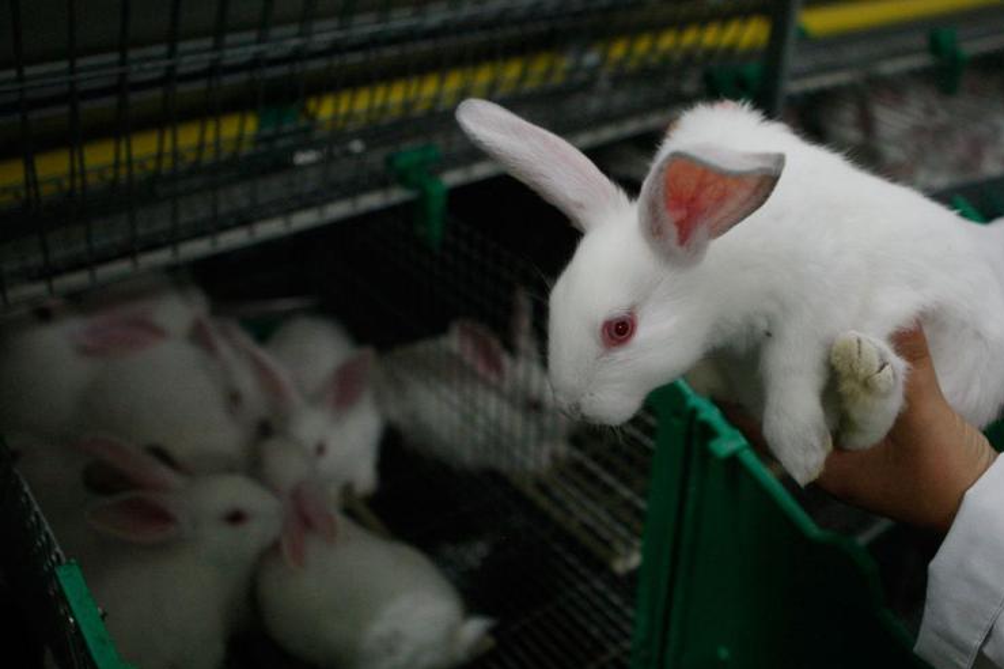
Let's figure out how wide the green plastic clip at pixel x=424, y=189 is.
=> 0.034 m
Give me a length estimate for the green plastic clip at pixel x=424, y=189.
=> 0.082 m
What's the z-distance of the green plastic clip at pixel x=424, y=189 from the camera?
=> 1.059 m
How long would a straight line from the white rabbit at pixel x=758, y=280 to the green plastic clip at pixel x=424, y=189 be?
=> 0.413 m
